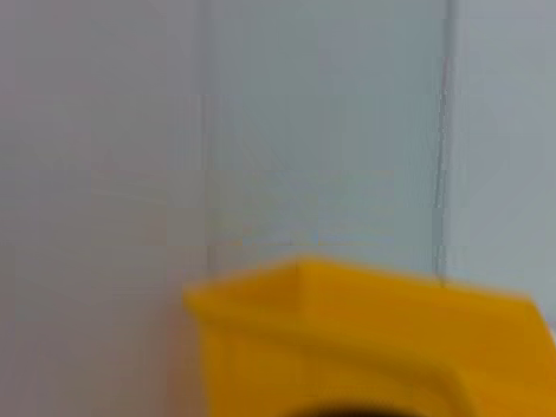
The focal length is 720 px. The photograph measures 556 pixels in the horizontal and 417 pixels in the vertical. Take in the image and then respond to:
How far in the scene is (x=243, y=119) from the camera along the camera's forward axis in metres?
0.548

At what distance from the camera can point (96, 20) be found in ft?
1.411

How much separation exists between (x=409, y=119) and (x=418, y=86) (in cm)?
3.9

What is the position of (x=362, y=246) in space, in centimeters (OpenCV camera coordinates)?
(8.5, 3.8, 72.0)

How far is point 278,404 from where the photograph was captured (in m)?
0.433

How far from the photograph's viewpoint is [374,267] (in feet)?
2.449

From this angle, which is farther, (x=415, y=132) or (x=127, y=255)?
(x=415, y=132)

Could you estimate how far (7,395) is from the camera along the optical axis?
404 mm

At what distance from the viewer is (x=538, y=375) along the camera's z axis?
46.5 cm

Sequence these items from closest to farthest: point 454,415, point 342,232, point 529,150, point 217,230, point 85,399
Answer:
point 454,415
point 85,399
point 217,230
point 342,232
point 529,150

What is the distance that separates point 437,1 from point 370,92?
0.569 ft

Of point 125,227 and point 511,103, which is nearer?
point 125,227

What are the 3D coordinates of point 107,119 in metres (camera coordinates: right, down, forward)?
(-0.103, -0.053, 0.443)

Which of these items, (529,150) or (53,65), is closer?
(53,65)

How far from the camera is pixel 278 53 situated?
0.577m

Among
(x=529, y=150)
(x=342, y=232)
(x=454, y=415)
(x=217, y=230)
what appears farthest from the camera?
(x=529, y=150)

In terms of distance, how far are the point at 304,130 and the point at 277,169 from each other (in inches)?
1.95

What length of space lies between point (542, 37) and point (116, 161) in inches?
20.37

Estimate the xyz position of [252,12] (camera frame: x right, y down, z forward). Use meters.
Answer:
(-0.019, -0.146, 0.546)

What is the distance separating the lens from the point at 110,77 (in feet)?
1.451

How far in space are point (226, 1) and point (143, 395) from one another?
0.919 feet

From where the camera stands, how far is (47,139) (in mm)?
411

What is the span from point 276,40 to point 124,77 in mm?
161
